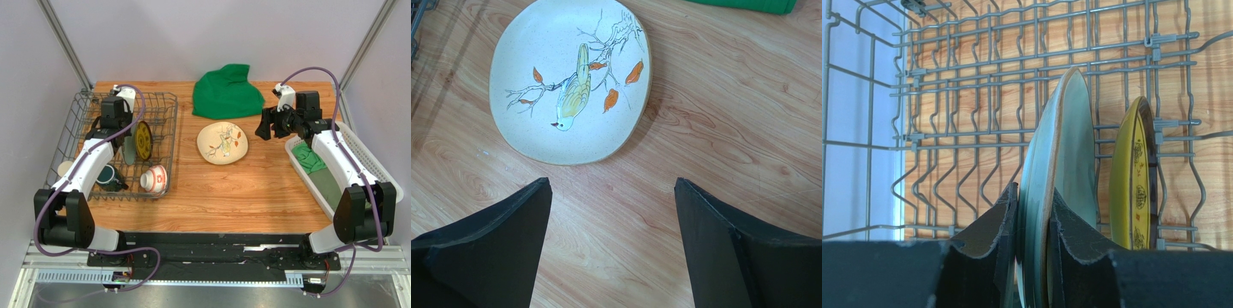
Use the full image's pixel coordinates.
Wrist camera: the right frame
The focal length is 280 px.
I need to know if the point at (x=1122, y=232) is closer than 8.8 in to the camera.
yes
please estimate depth for the point at (x=1120, y=114)
Measure in inches. Digits only.
11.4
What distance is the point at (x=932, y=198) from the camera at (inches)? Digits only.
14.1
Estimate how far from the lens the point at (x=1006, y=198) is. Measure in inches. Digits only.
4.6
